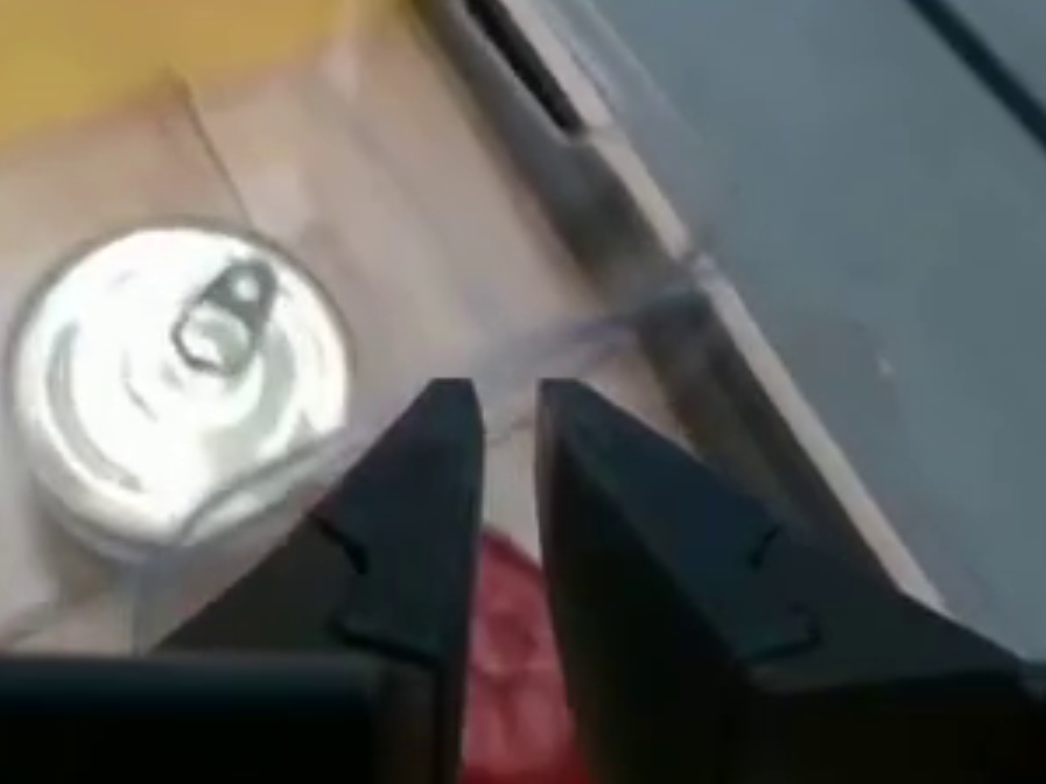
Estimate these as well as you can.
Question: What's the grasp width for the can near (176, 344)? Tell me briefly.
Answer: I'd put it at 81 millimeters.

